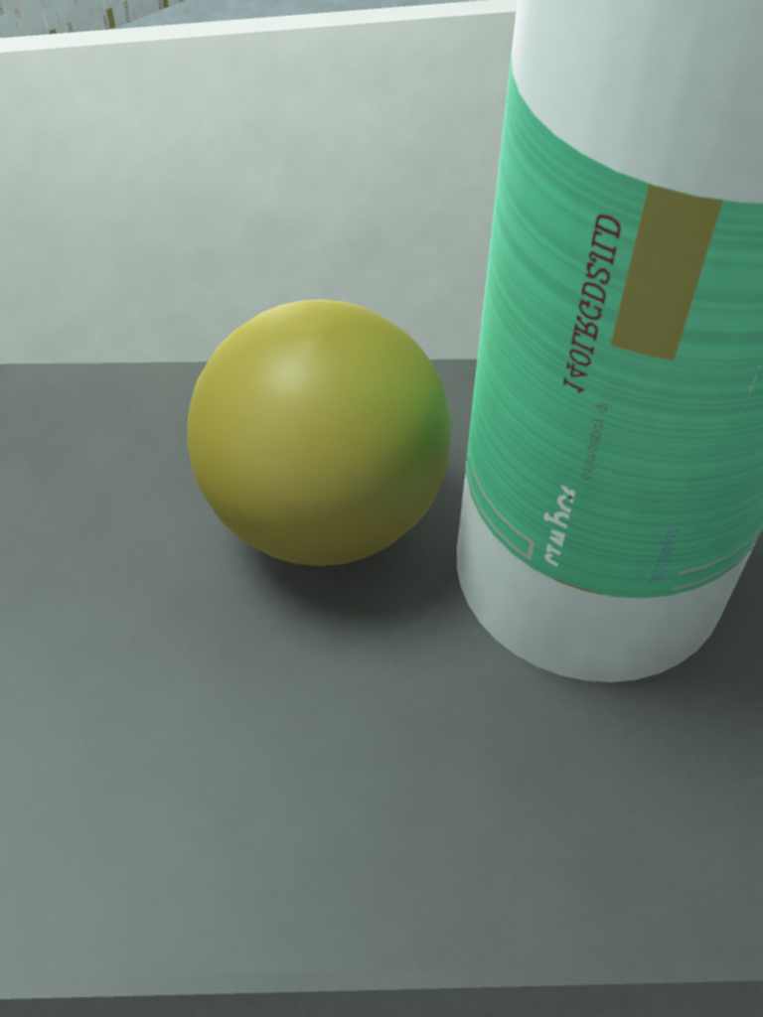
farther item, the ball @ (319, 432) vs the surface at (710, 54) = the ball @ (319, 432)
distance from the surface at (548, 716) to the surface at (710, 54) = 173 mm
the surface at (728, 739) depth = 276 mm
estimated depth of the surface at (580, 98) = 170 mm
the ball @ (319, 432) to the surface at (728, 739) straight line = 130 mm
camera-to-surface at (8, 951) distance = 242 mm
